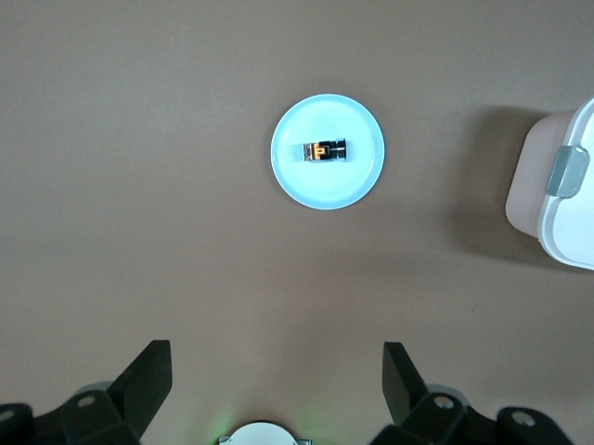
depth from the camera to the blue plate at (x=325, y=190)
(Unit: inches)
The depth is 24.1 in.
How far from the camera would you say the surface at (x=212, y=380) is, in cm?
It's 69.1 cm away.
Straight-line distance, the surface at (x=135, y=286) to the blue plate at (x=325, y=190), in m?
It comes to 0.384 m.
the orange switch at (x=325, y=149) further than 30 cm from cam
yes
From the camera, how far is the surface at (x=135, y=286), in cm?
Roughly 65.2 cm.
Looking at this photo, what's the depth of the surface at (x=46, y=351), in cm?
About 67.9 cm from the camera.
